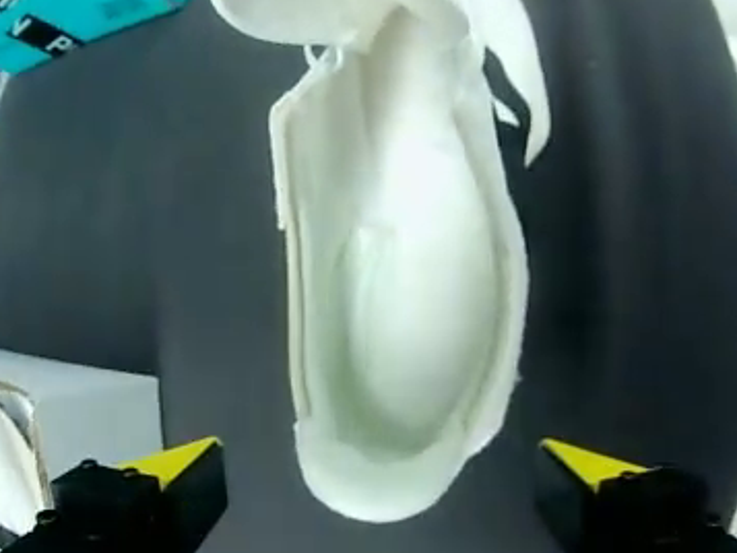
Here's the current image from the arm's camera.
pixel <56, 269> depth (from camera)	290 millimeters.
pixel <232, 60> depth (from camera)	266 millimeters.
pixel <688, 349> depth (from camera)	187 millimeters.
pixel <228, 527> depth (from camera)	237 millimeters.
pixel <374, 494> depth (from camera)	112 millimeters.
pixel <275, 477> depth (from camera)	232 millimeters.
point-to-point distance pixel <688, 349>–pixel <87, 131>	452 millimeters.
